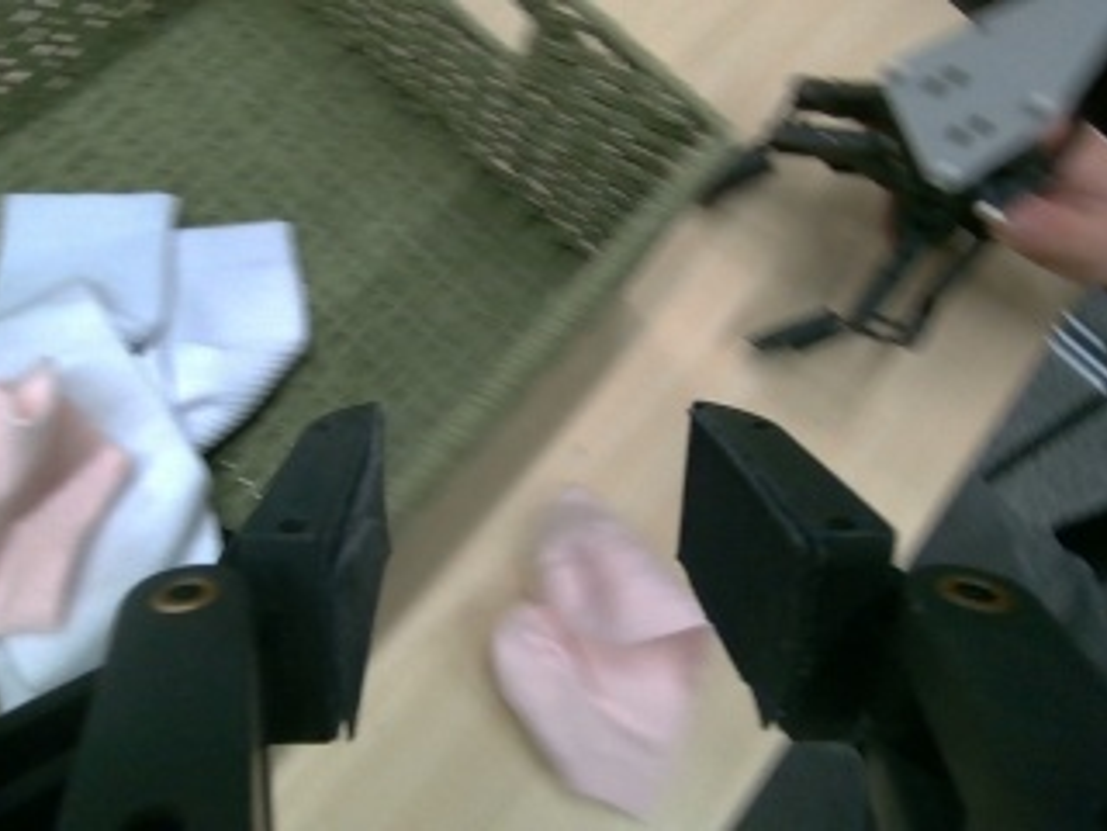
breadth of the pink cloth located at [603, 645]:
82 millimeters
